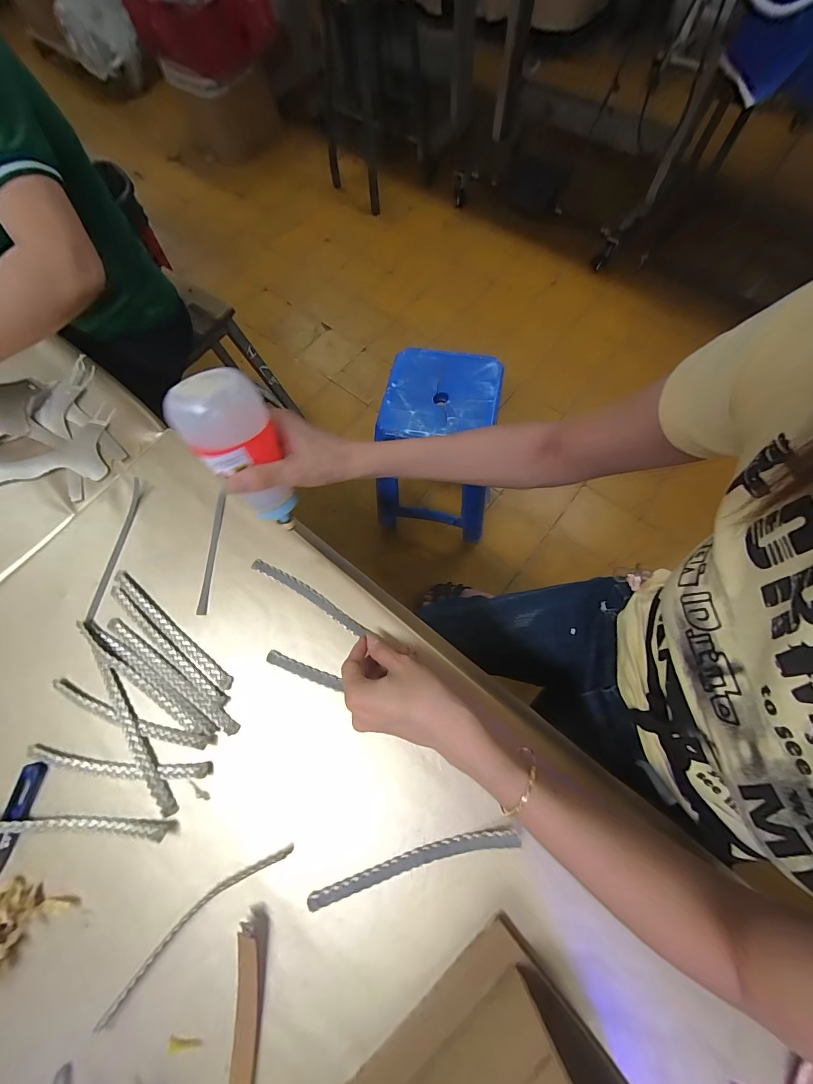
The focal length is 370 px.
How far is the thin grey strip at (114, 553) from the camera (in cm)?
44.0
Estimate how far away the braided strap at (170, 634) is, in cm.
40.6
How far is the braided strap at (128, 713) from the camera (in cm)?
37.5
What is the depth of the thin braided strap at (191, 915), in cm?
31.7
